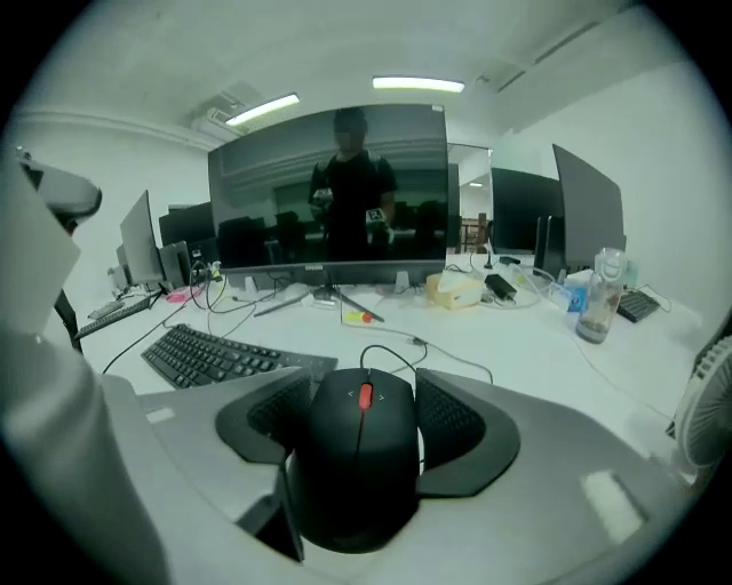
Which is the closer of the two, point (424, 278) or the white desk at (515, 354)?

The white desk at (515, 354).

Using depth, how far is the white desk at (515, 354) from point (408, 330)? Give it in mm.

196 millimeters.

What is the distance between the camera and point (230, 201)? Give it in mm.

349 millimeters.

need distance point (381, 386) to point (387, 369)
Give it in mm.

173 millimeters.

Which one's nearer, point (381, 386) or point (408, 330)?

Point (381, 386).

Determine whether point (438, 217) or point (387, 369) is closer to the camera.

Point (387, 369).

